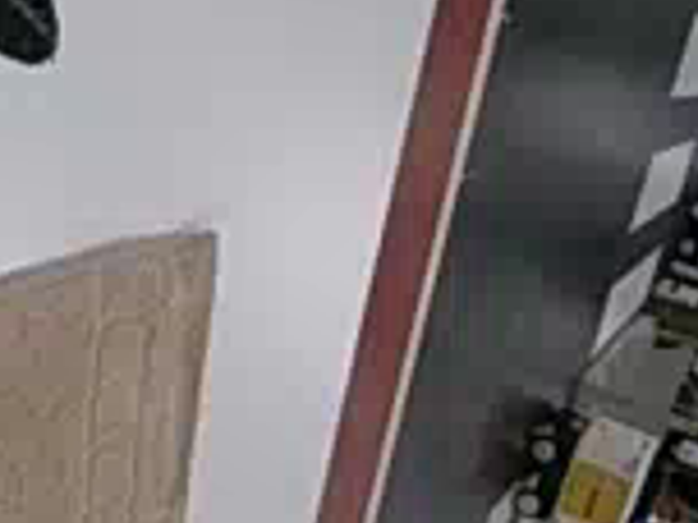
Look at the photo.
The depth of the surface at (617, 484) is 5.62 m.
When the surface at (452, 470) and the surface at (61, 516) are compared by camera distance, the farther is the surface at (452, 470).
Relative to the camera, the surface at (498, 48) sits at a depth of 3.20 m.
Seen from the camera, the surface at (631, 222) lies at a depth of 6.63 m.
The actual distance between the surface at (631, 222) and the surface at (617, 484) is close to 1.90 m.
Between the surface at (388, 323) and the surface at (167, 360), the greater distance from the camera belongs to the surface at (388, 323).
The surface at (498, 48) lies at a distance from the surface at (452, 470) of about 2.06 m.
